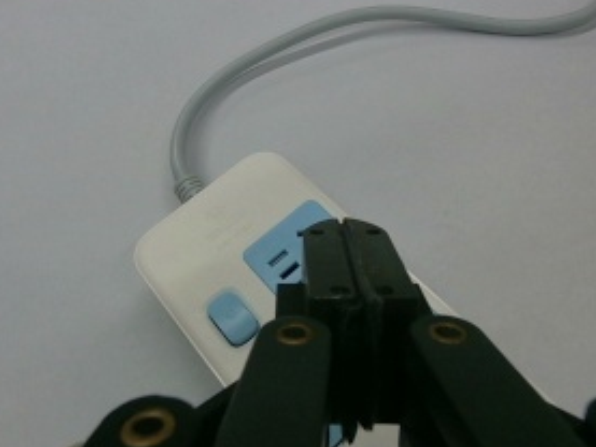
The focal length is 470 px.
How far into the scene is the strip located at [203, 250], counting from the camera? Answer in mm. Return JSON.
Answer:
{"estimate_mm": 170}
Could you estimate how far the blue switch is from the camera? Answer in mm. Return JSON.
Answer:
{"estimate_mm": 156}
